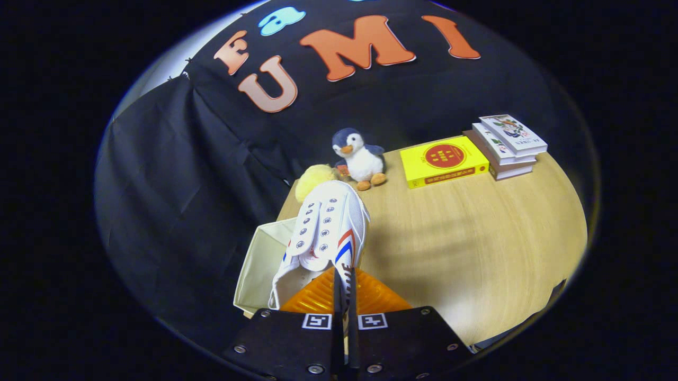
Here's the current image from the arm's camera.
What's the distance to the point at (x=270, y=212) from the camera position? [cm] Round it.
About 102 cm.
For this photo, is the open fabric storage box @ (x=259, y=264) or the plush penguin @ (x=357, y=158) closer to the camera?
The open fabric storage box.
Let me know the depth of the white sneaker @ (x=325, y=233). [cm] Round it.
About 16 cm.
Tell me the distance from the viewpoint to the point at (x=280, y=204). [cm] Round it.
About 108 cm.
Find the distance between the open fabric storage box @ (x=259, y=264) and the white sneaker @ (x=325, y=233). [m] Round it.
About 0.32 m.
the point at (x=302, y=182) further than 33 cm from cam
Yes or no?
Yes.
